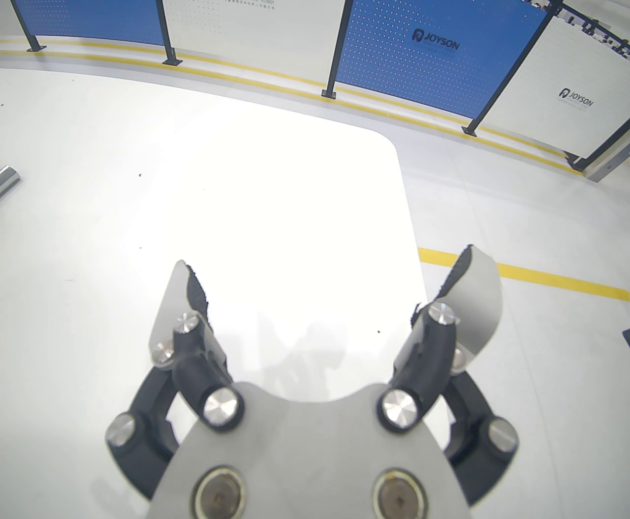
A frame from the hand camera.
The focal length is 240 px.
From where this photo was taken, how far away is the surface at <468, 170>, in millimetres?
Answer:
Estimated at 1953 millimetres.
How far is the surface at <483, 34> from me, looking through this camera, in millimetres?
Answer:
Looks like 1751 millimetres.
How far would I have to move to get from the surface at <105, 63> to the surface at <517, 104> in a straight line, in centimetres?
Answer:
My estimate is 386.4 centimetres.
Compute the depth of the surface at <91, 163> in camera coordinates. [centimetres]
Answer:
The camera is 27.1 centimetres from the surface at <91, 163>.
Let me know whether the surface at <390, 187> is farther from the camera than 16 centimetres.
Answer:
Yep.
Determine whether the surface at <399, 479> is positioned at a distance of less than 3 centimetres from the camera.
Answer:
Nope.
